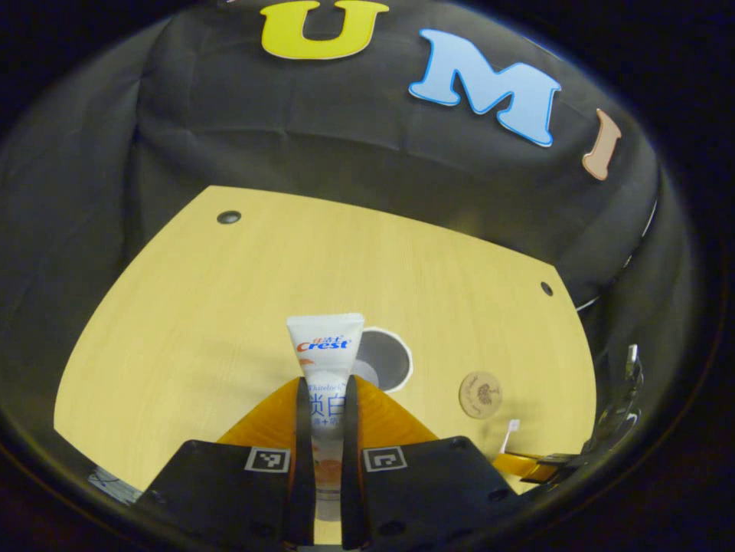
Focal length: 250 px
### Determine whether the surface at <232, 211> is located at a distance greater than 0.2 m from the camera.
yes

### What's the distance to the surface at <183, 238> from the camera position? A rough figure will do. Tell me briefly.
I'd say 0.41 m.

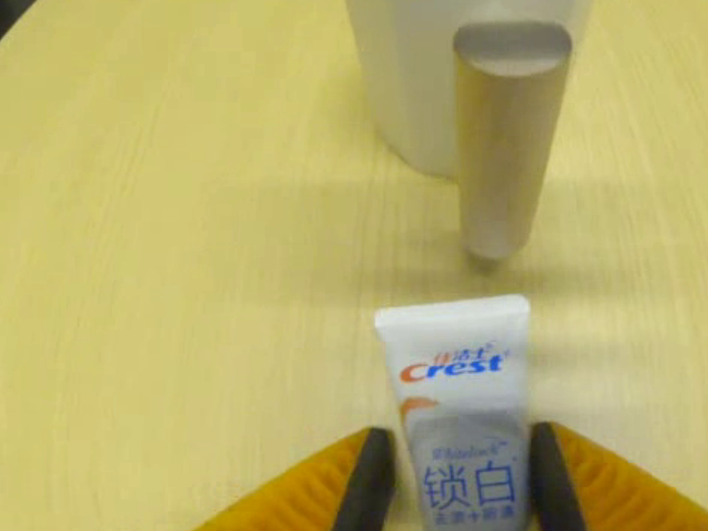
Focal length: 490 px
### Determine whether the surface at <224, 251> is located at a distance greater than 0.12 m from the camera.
yes

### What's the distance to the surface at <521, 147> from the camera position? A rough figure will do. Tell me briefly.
I'd say 0.10 m.

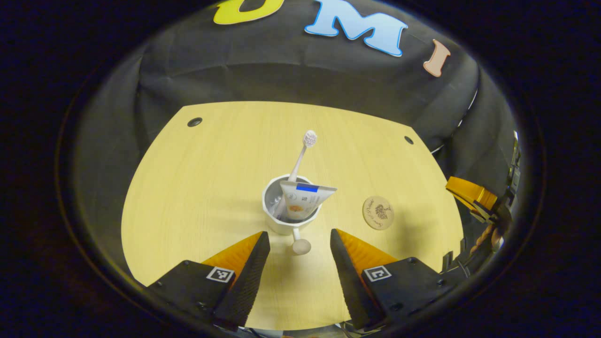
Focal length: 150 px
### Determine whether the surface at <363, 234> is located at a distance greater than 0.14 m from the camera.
yes

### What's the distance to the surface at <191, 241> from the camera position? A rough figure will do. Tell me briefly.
I'd say 0.20 m.

